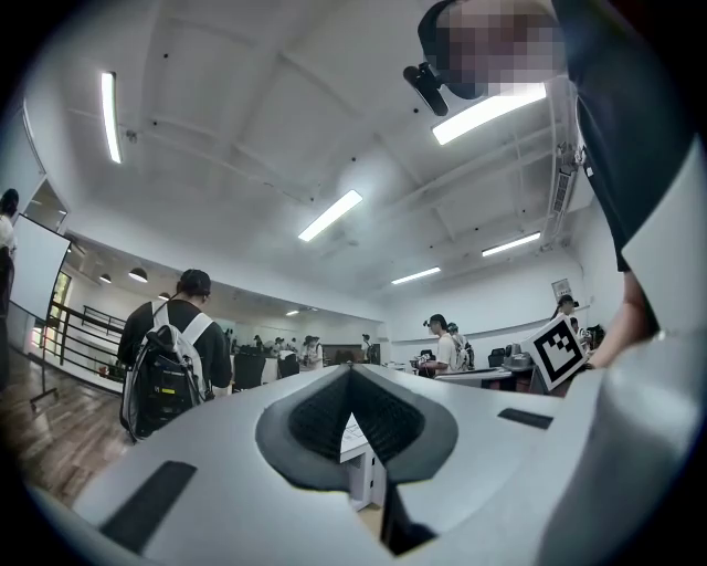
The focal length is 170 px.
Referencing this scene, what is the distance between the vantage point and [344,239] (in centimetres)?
379.5

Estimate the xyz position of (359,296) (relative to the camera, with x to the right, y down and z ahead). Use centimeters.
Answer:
(26.7, 41.8, 524.9)

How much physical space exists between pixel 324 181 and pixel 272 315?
467.7 centimetres

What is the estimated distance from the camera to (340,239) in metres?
3.796

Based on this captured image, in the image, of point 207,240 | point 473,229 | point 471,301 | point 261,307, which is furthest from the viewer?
point 261,307

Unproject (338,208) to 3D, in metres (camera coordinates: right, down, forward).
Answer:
(-0.156, -0.939, 1.974)

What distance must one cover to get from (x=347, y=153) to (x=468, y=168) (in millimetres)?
1881

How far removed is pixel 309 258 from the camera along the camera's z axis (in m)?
4.155

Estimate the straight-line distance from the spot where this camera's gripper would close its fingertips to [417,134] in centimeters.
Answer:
278.5

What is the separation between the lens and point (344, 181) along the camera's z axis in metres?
2.526

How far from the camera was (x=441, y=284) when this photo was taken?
194.78 inches

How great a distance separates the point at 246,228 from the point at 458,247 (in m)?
4.956

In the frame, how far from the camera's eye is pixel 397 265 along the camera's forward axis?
4.714m

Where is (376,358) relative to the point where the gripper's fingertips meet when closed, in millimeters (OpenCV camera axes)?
(877, 2607, 5474)

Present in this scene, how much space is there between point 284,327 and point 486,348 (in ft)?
21.151

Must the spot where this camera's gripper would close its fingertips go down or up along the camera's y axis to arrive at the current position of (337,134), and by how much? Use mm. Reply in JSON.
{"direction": "up", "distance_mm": 2095}

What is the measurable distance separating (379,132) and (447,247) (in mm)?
3113

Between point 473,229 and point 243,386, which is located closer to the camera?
point 243,386

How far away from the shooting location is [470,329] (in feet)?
13.467

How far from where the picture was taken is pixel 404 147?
6.348ft

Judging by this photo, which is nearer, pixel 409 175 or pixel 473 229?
pixel 409 175

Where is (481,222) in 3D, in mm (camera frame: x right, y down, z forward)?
(2837, -1332, 2993)

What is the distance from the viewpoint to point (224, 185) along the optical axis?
236.5 centimetres

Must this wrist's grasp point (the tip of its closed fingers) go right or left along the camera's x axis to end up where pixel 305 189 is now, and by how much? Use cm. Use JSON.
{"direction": "left", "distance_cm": 80.9}

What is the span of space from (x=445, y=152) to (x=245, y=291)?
4167 millimetres

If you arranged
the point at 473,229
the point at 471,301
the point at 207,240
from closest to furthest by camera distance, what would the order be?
the point at 207,240
the point at 473,229
the point at 471,301

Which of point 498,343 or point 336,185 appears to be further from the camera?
point 498,343
